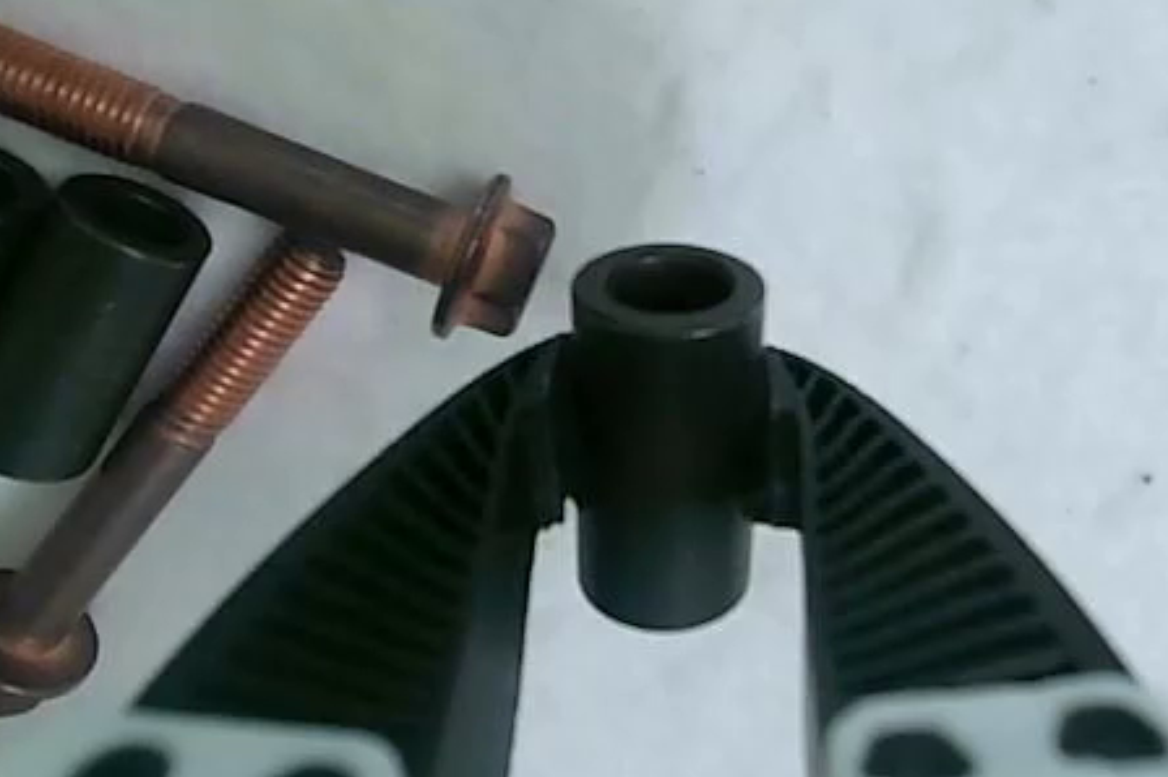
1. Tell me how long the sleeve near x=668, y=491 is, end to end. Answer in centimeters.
4.1
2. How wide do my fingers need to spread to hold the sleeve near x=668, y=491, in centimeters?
2.3
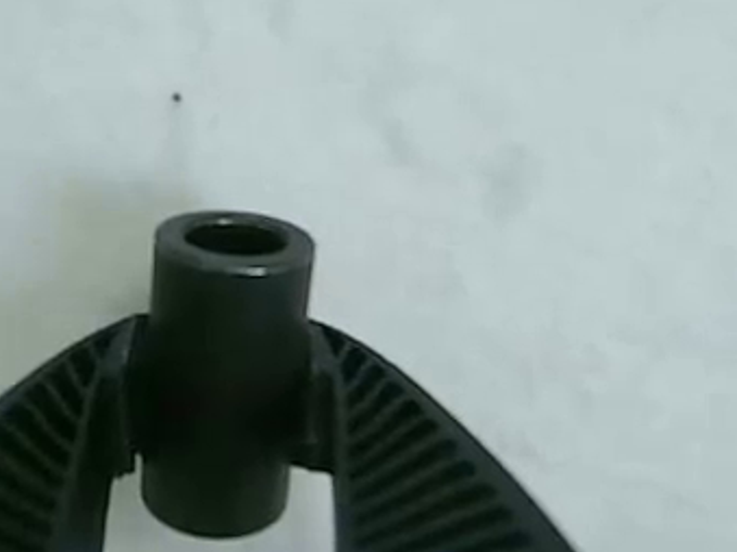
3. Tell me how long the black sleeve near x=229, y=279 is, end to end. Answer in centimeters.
4.0
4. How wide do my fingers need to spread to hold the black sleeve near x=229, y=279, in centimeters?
2.1
